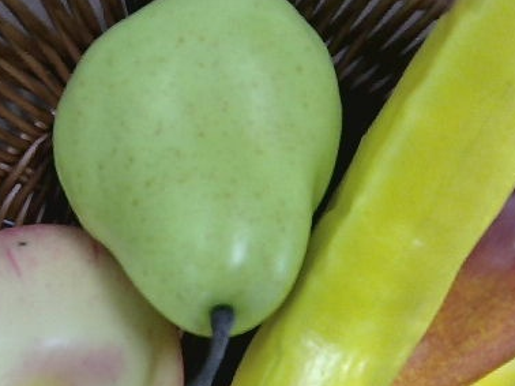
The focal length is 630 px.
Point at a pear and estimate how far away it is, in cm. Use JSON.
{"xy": [199, 113], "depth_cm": 13.5}
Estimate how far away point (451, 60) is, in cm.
13.7
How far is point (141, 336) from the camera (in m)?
0.155
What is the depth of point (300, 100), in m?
0.143
